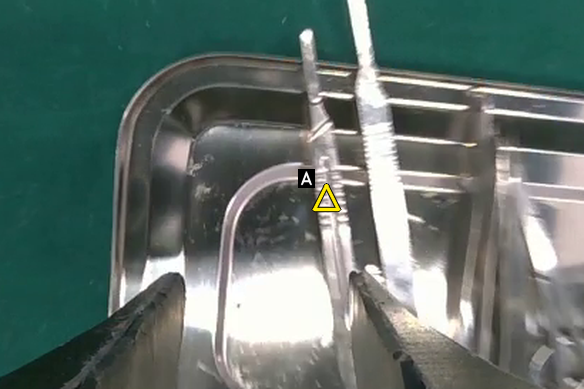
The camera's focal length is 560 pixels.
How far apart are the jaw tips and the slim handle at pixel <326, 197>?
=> Around 55mm, I'd say.
